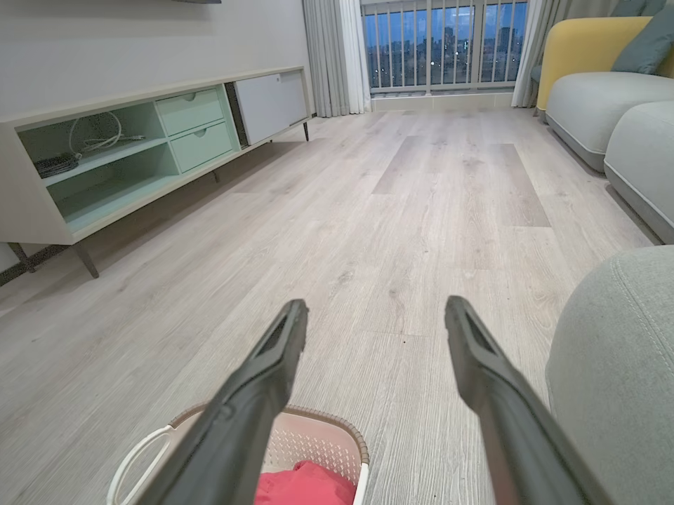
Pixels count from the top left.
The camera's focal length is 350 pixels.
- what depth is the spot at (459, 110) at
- approximately 3.49 meters
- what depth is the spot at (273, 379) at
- approximately 0.09 meters
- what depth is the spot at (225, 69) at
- approximately 2.35 meters
